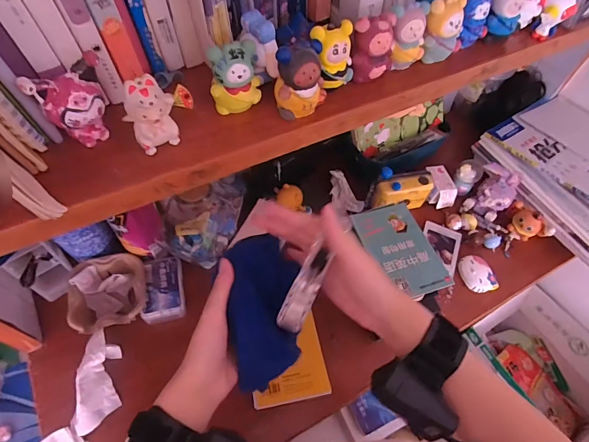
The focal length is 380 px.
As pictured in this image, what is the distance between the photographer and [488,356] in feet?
2.968

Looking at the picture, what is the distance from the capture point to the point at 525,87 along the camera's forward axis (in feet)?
2.538

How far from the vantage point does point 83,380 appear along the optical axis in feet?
1.560

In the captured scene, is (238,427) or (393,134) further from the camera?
(393,134)

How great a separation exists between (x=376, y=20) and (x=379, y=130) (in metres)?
0.399

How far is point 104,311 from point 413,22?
0.549m

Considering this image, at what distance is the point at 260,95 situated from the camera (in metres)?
0.308

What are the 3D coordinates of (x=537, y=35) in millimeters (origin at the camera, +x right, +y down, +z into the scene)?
(254, -194, 397)

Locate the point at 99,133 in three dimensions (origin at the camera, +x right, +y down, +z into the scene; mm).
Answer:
(-144, -64, 280)

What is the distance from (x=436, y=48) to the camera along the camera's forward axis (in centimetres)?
35.0

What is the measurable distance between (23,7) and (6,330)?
16.42 inches

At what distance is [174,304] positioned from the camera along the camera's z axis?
1.810 ft

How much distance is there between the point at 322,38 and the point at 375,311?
23.3 centimetres

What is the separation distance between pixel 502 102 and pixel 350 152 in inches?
14.64

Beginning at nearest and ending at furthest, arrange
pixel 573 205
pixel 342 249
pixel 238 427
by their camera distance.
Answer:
pixel 342 249 < pixel 238 427 < pixel 573 205

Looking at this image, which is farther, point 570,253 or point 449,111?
point 449,111

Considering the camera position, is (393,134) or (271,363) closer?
(271,363)

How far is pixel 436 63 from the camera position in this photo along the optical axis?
364mm

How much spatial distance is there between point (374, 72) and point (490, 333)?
1.142m

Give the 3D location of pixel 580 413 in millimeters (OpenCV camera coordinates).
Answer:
(762, 514, 1011)

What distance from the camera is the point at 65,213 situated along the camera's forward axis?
0.805 ft

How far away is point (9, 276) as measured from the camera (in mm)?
507

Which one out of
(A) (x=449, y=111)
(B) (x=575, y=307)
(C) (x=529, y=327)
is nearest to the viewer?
(A) (x=449, y=111)
